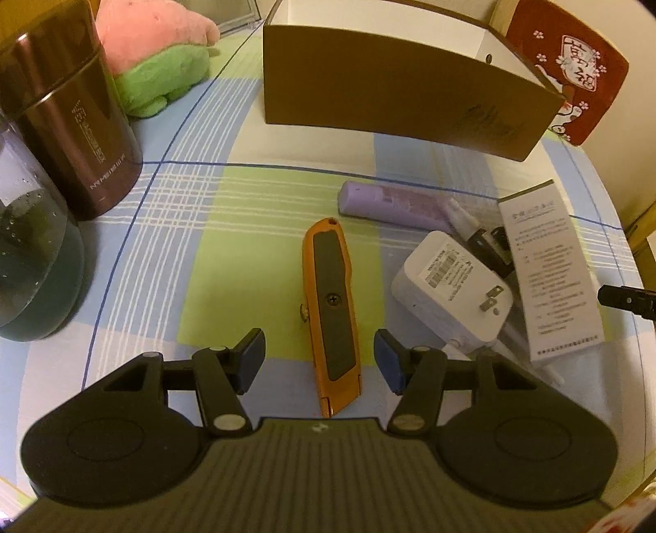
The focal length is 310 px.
Query: Check which of the purple tube located at (394, 201) and the white charger located at (453, 287) is farther from the camera.
(A) the purple tube
(B) the white charger
Result: (A) the purple tube
Query: Check which of pixel (440, 206) and the tall white-backed carton located at (552, 271) is farther from the camera.
(A) the tall white-backed carton located at (552, 271)
(B) pixel (440, 206)
Result: (B) pixel (440, 206)
Query: Check which of pixel (299, 387) and pixel (197, 104) is farther from the camera.
(A) pixel (197, 104)
(B) pixel (299, 387)
Result: (A) pixel (197, 104)
Query: Check which of pixel (355, 141) and the orange utility knife located at (331, 312) is farther from the camera.
(A) the orange utility knife located at (331, 312)
(B) pixel (355, 141)
Result: (B) pixel (355, 141)
